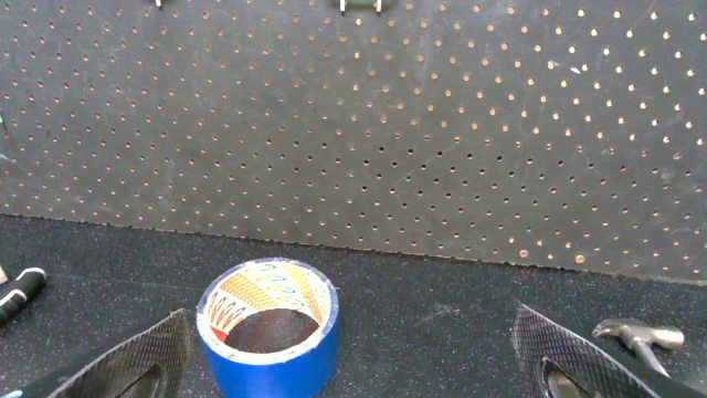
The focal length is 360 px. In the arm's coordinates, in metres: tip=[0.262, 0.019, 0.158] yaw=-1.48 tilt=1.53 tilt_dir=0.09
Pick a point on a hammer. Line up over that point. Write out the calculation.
Hammer: pixel (639, 335)
Spot straight below the gripper: below the image
Offset right in the image ≈ 0.212 m
Offset up in the image ≈ 0.108 m
Image right, in the arm's axes = (cos(yaw), sin(yaw)) = (cos(-1.48), sin(-1.48)) = (0.091, -0.996)
Image up, in the arm's axes = (-sin(yaw), cos(yaw)) = (0.996, 0.091)
Move = offset right * image right + offset up * image up = 0.212 * (0.091, -0.996) + 0.108 * (0.996, 0.091) = (0.127, -0.201) m
Target = tip + move = (0.262, 0.019) + (0.127, -0.201) = (0.389, -0.182) m
Length of the move = sqrt(0.127^2 + (-0.201)^2) = 0.238 m
Lined up before the move (within 0.02 m)? 0.238 >= 0.02, so no
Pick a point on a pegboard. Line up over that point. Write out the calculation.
Pegboard: pixel (472, 131)
Spot straight below the gripper: below the image
Offset right in the image ≈ 0.097 m
Offset up in the image ≈ 0.221 m
Image right, in the arm's axes = (cos(yaw), sin(yaw)) = (cos(-1.48), sin(-1.48)) = (0.091, -0.996)
Image up, in the arm's axes = (-sin(yaw), cos(yaw)) = (0.996, 0.091)
Move = offset right * image right + offset up * image up = 0.097 * (0.091, -0.996) + 0.221 * (0.996, 0.091) = (0.229, -0.077) m
Target = tip + move = (0.262, 0.019) + (0.229, -0.077) = (0.491, -0.058) m
Length of the move = sqrt(0.229^2 + (-0.077)^2) = 0.242 m
Lined up before the move (within 0.02 m)? 0.242 >= 0.02, so no
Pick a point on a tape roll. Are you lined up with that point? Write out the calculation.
Tape roll: pixel (268, 283)
Spot straight below the gripper: below the image
Offset right in the image ≈ -0.062 m
Offset up in the image ≈ 0.136 m
Image right, in the arm's axes = (cos(yaw), sin(yaw)) = (cos(-1.48), sin(-1.48)) = (0.091, -0.996)
Image up, in the arm's axes = (-sin(yaw), cos(yaw)) = (0.996, 0.091)
Move = offset right * image right + offset up * image up = -0.062 * (0.091, -0.996) + 0.136 * (0.996, 0.091) = (0.130, 0.074) m
Target = tip + move = (0.262, 0.019) + (0.130, 0.074) = (0.392, 0.093) m
Length of the move = sqrt(0.130^2 + 0.074^2) = 0.150 m
Lined up (within 0.02 m)? 0.150 >= 0.02, so no
